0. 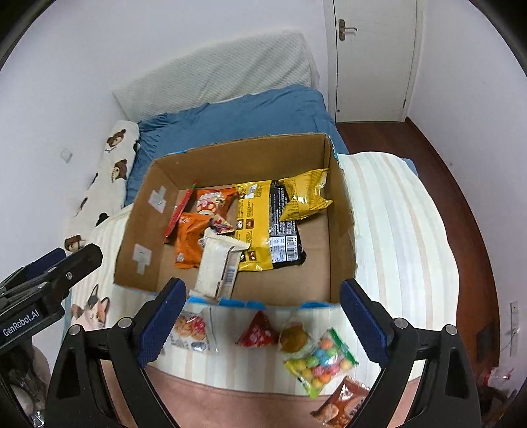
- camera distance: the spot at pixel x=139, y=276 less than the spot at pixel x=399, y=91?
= Yes.
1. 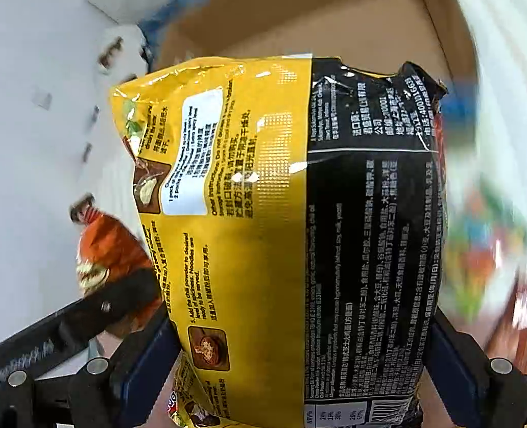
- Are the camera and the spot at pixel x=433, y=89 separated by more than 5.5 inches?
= No.
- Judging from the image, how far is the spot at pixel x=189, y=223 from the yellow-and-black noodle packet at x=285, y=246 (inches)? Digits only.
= 1.0
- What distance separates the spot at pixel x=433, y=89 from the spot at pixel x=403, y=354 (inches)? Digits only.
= 3.1
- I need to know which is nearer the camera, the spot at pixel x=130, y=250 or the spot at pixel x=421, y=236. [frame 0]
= spot at pixel x=130, y=250
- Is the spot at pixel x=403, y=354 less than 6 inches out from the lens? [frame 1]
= Yes.
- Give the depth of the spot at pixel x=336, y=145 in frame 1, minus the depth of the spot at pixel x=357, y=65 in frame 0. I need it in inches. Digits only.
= -41.8
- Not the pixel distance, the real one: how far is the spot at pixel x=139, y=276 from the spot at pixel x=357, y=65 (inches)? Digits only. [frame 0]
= 72.6
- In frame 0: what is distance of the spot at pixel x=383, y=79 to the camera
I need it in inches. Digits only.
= 48.1
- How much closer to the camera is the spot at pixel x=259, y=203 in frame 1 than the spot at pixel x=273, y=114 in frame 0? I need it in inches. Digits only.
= 35.6
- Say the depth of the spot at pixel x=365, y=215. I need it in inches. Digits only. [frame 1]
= 2.8
